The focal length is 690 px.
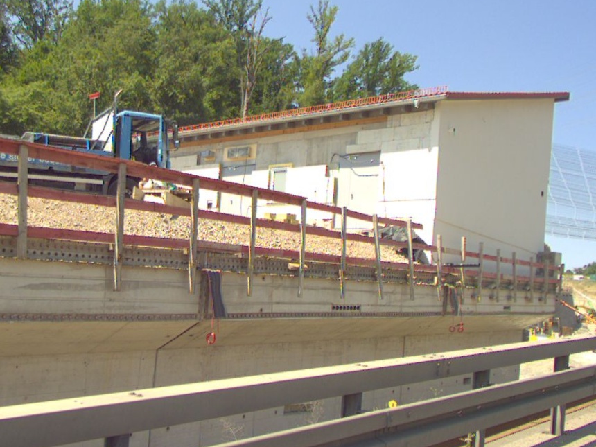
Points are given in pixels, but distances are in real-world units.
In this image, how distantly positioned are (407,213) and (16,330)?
14208mm

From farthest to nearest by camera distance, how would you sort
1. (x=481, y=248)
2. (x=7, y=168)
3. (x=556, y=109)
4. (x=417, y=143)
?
(x=556, y=109), (x=481, y=248), (x=417, y=143), (x=7, y=168)

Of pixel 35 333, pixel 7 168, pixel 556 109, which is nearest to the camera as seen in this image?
pixel 35 333

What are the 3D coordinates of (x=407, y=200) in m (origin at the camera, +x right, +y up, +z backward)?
(3.11, 0.61, -21.54)

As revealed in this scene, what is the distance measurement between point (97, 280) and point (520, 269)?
65.1 ft

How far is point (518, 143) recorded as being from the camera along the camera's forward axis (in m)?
26.3

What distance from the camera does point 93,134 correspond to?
2072cm

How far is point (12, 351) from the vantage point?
393 inches

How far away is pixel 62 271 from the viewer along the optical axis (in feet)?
31.7

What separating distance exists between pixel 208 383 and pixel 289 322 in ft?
7.04

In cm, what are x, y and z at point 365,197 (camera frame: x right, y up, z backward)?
(200, 76, -2247)

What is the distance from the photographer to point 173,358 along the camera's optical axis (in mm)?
12989

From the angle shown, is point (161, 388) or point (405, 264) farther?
point (405, 264)

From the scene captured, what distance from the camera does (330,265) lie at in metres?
15.5

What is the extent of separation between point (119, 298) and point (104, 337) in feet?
3.04

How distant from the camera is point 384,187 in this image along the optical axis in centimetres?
2197

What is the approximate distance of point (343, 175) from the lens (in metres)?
23.0

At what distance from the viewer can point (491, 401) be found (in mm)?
21686

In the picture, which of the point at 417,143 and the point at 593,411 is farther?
the point at 417,143

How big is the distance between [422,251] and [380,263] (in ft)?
12.2

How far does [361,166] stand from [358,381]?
702 cm

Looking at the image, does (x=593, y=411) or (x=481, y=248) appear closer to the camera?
(x=593, y=411)

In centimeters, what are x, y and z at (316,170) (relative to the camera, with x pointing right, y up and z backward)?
(52, 168, -2341)
